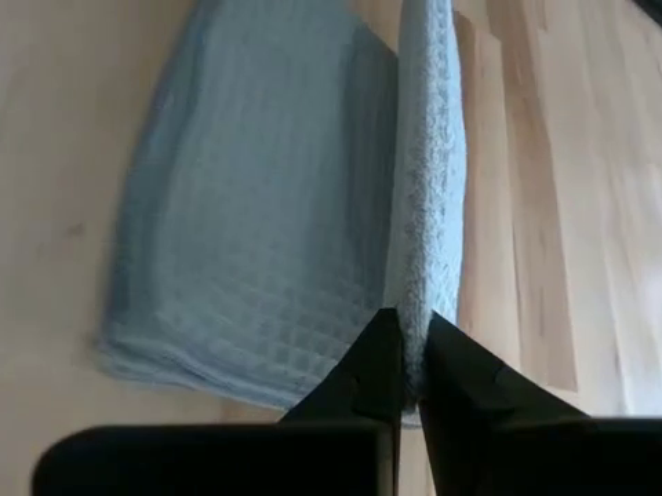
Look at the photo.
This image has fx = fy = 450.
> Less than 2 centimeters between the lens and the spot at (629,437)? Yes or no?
No.
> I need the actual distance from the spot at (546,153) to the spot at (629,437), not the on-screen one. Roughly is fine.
I get 28 centimeters.
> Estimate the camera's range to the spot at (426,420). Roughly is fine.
Roughly 9 centimeters.
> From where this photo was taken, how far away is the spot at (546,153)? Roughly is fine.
The spot at (546,153) sits about 28 centimeters away.
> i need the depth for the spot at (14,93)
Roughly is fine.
Roughly 14 centimeters from the viewpoint.
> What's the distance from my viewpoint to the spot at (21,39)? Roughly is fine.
15 centimeters from the camera.
